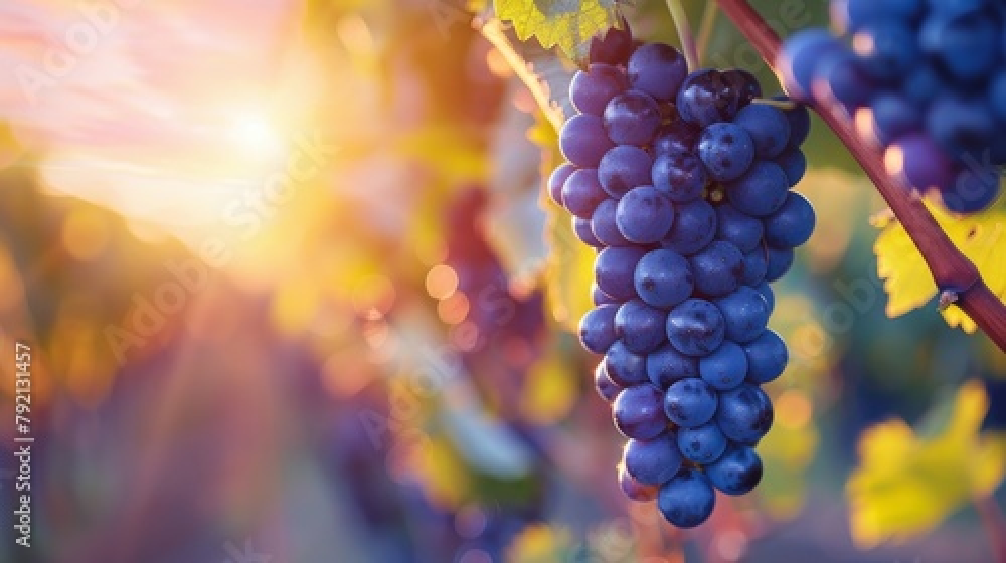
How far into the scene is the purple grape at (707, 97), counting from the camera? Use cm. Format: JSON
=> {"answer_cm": 43.2}
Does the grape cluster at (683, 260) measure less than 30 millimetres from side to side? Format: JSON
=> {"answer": false}
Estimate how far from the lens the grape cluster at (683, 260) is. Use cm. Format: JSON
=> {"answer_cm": 44.4}
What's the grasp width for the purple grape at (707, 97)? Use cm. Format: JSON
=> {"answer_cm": 1.5}
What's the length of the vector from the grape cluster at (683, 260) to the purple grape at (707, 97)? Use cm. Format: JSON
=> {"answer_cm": 4.6}
